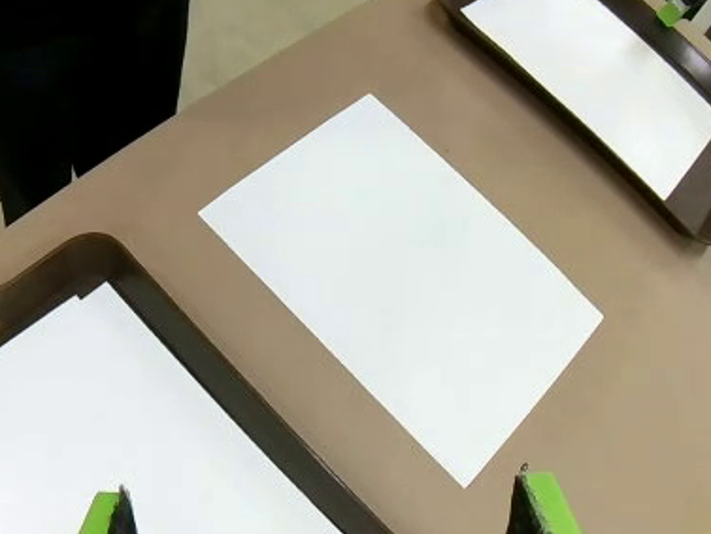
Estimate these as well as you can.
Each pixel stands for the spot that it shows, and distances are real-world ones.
1. How long would a straight line from point column 395, row 470 to point column 46, row 531 be? Use a full sentence.
Measured point to point, point column 395, row 470 and point column 46, row 531 are 25.1 centimeters apart.
2. How long would a straight line from point column 400, row 17 to point column 312, row 517 be? Use a full sentence.
Measured point to point, point column 400, row 17 and point column 312, row 517 are 50.9 centimeters apart.
3. How long would a straight line from point column 398, row 465 to point column 172, row 353 be? Use a full sentence.
Measured point to point, point column 398, row 465 and point column 172, row 353 are 18.4 centimeters apart.
4. Does point column 400, row 17 or point column 398, row 465 sit farther from the camera? Use a full sentence.
Comparing point column 400, row 17 with point column 398, row 465, the object at greater depth is point column 400, row 17.
5. Is point column 172, row 353 less than 30 centimeters from the camera? True or false?
False.
6. Find the distance between point column 312, row 517 and the camera. Use a full sentence.
Along the camera's viewing axis, point column 312, row 517 is 44.7 centimeters out.
